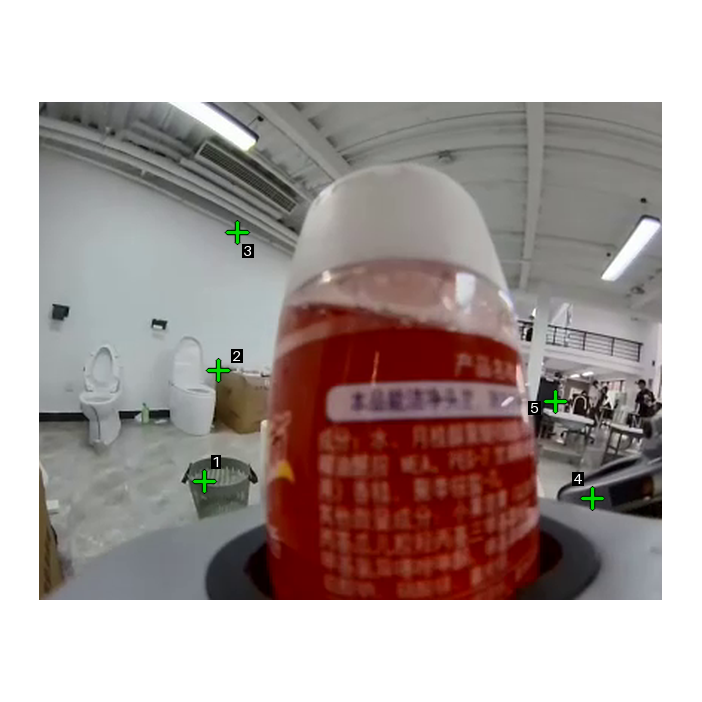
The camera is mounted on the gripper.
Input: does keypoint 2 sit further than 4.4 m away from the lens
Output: No.
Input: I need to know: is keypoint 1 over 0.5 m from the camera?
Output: Yes.
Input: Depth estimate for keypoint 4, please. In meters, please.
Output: 0.09 m.
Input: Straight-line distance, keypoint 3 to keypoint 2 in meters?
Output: 1.78 m.
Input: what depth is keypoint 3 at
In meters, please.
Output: 2.81 m.
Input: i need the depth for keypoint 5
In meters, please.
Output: 2.56 m.
